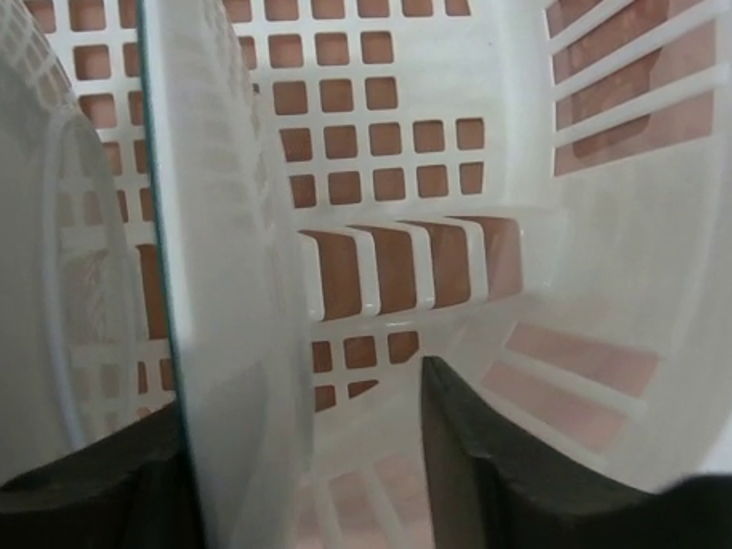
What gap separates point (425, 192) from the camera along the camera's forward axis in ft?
1.011

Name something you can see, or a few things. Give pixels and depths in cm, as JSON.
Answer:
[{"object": "dish rack", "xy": [636, 103], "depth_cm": 23.6}]

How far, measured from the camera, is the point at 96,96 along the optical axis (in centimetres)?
28.4

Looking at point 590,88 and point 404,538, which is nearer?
point 404,538

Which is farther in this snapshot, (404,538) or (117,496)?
(404,538)

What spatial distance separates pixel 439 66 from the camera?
308 mm

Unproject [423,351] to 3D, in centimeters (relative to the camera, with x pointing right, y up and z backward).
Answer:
(2.8, -3.8, -30.9)

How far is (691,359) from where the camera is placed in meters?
0.184

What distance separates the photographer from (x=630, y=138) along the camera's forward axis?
0.784 feet

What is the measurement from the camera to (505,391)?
0.263 m

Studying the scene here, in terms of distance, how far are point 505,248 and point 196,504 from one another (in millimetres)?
206

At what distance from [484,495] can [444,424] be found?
0.030 m

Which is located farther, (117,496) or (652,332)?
(652,332)

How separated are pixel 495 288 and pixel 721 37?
0.123m

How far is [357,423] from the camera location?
11.81 inches

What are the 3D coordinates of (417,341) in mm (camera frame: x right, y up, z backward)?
(25, -33, -309)

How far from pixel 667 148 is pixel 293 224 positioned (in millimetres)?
160

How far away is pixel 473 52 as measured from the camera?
310mm
